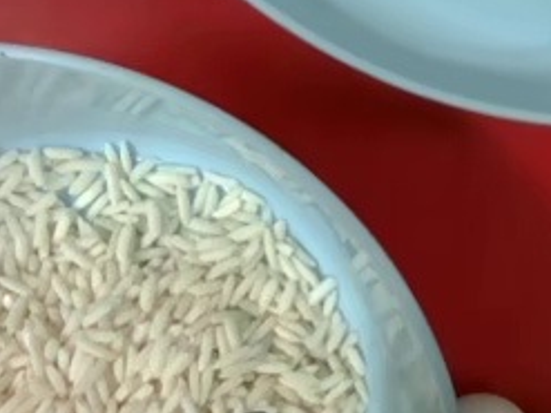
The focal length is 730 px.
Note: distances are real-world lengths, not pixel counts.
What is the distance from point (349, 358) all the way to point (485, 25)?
0.062 meters

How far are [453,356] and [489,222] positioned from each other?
27mm

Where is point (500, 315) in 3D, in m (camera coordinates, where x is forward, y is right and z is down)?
(0.136, 0.044, 0.021)

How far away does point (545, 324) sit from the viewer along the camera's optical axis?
0.135m

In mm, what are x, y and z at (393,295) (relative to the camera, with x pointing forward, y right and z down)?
(105, 17, 13)

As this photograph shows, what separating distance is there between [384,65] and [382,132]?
0.023 metres

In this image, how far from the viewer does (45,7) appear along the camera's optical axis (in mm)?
137

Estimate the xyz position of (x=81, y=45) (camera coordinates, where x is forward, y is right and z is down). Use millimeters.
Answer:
(137, -33, -29)

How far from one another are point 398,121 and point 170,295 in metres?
0.050

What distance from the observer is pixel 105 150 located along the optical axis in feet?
0.409

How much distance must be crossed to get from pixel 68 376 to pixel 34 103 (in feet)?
0.144

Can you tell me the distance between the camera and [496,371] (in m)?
0.137

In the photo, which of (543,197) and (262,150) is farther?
(543,197)

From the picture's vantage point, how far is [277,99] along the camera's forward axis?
5.30 inches

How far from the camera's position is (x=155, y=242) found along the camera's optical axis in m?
0.125

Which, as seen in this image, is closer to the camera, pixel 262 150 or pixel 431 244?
pixel 262 150

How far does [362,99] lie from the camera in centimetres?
13.3

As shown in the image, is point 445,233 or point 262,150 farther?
point 445,233

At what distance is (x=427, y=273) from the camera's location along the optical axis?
136mm

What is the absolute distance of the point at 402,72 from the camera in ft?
0.368
